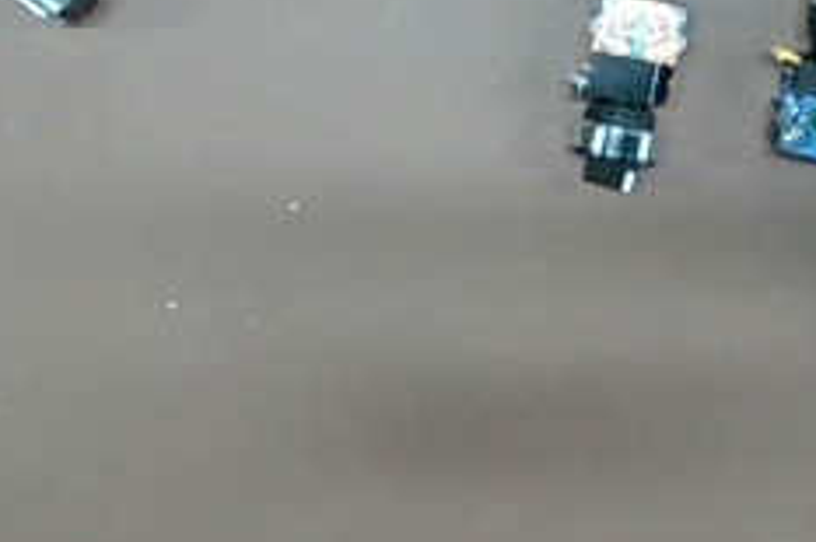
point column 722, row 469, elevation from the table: 0.0 centimeters
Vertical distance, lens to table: 55.2 centimeters
